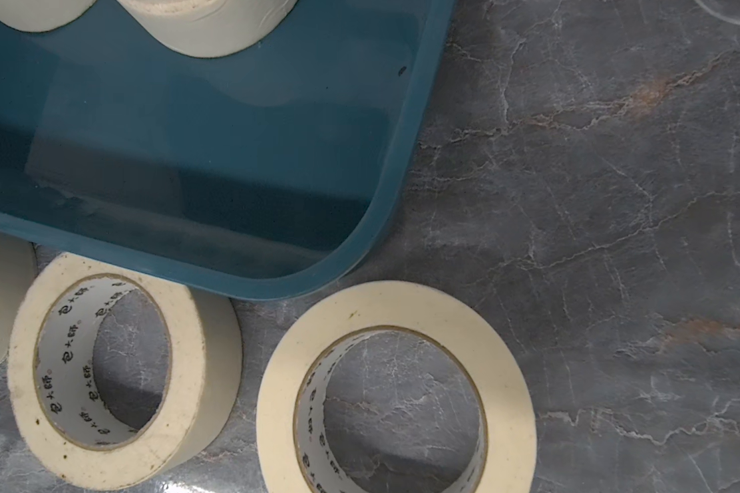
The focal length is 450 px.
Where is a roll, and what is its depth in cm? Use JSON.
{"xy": [86, 446], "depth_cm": 21.9}
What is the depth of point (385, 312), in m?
0.185
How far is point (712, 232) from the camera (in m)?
0.190
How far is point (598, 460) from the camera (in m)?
0.195
